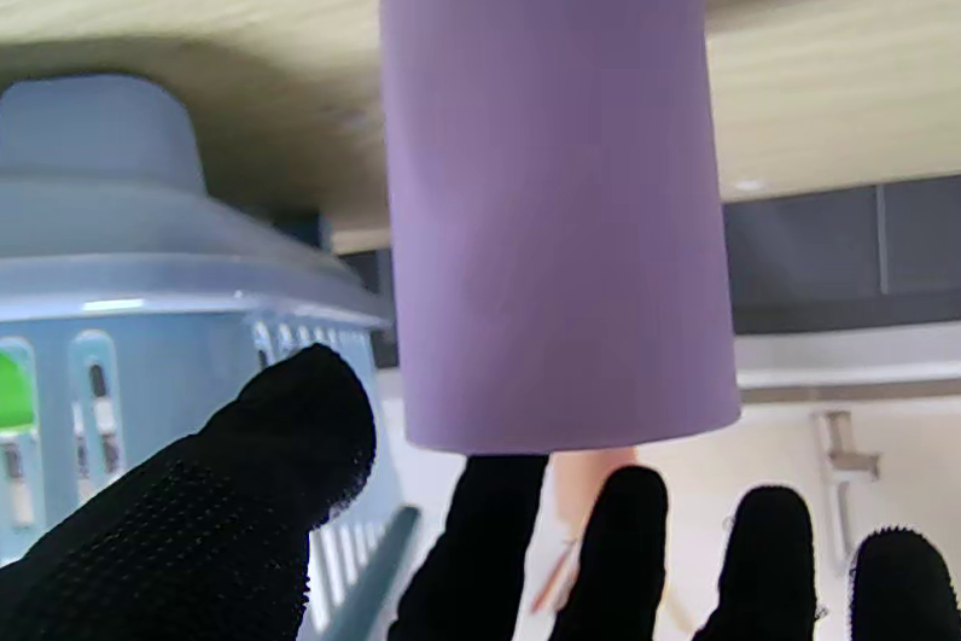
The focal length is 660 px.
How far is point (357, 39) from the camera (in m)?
0.174
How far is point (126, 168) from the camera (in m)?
0.175
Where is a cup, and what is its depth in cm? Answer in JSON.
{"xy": [555, 194], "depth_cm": 10.8}
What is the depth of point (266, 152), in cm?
25.6
